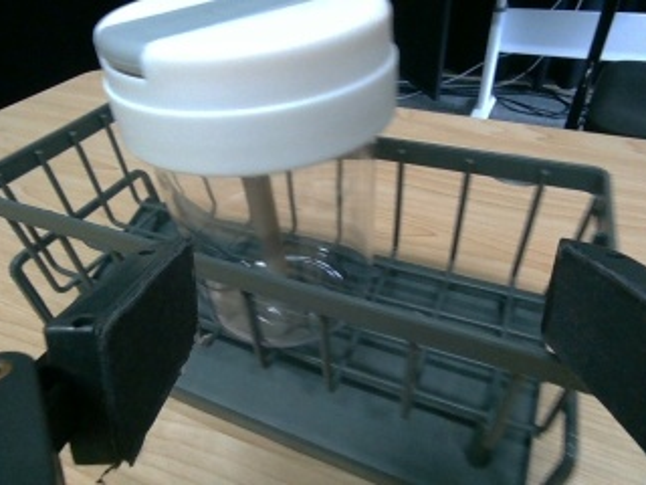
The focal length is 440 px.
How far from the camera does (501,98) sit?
1900 mm

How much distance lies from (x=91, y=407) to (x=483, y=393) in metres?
0.151

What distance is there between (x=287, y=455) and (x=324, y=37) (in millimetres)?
163

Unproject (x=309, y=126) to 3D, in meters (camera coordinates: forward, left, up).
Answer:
(0.104, 0.003, 0.028)

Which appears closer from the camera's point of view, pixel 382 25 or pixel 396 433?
pixel 382 25

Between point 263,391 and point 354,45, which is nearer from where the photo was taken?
point 354,45

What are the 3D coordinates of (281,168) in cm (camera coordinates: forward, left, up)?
(10.8, 1.0, 1.8)

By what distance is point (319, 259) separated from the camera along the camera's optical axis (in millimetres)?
132

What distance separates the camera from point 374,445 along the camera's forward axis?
0.172m

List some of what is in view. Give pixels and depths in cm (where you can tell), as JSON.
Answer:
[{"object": "white lid", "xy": [253, 122], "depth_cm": 10.1}, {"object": "dark wire basket", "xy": [463, 304]}]

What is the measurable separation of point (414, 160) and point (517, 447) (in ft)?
0.383

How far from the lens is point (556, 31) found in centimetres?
162.9

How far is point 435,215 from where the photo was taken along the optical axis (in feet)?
1.002

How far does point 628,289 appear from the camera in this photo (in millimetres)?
71

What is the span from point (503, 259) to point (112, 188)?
231 millimetres

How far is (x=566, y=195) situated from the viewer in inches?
12.35

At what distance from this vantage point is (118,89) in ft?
0.359

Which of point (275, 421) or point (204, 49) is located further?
point (275, 421)
